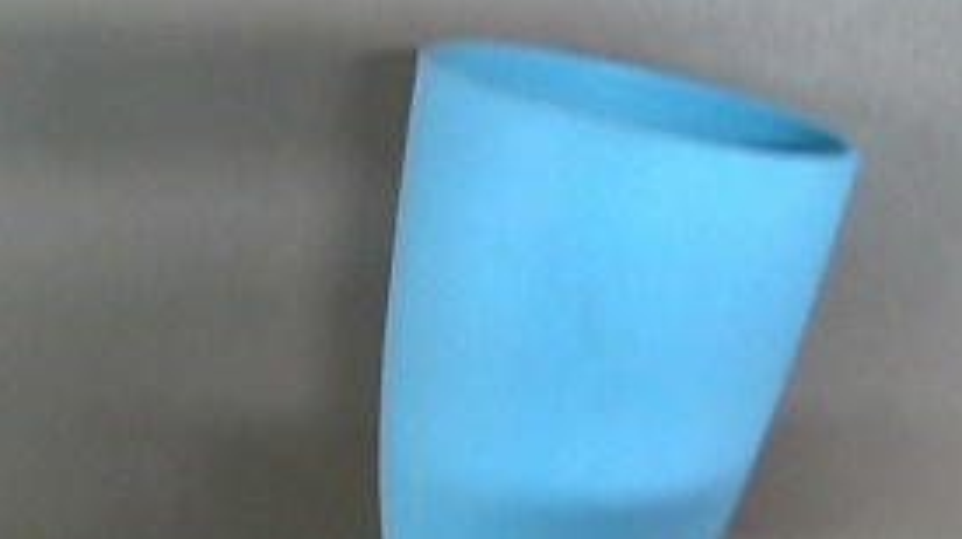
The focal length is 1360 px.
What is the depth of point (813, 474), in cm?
28.2
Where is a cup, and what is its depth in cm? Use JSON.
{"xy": [617, 229], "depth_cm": 21.4}
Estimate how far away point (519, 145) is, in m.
0.21
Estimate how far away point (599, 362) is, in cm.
21.9
